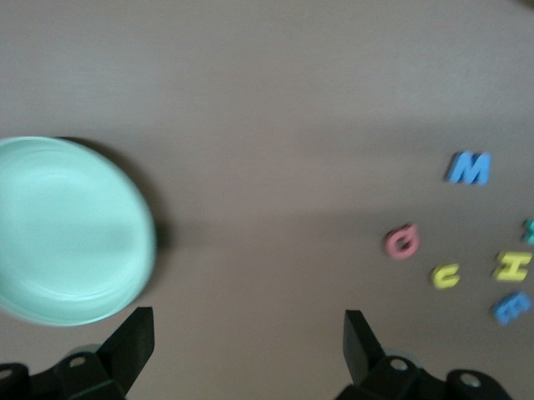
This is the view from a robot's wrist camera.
> Relative to my gripper, is the blue letter at <470, 167> on the left or the right?
Right
> Find the left/right offset of the mint green plate at <78, 237> relative to the tips of the gripper. Roughly is fine.
0.19 m left
> What distance along the pointing axis separates the jaws from the blue letter at <470, 167>? Roughly is fine.
Approx. 0.17 m
> If the end effector travels 0.08 m straight along where it's pointed, does it stop short of the mint green plate at <78, 237>? (yes/no)
Yes
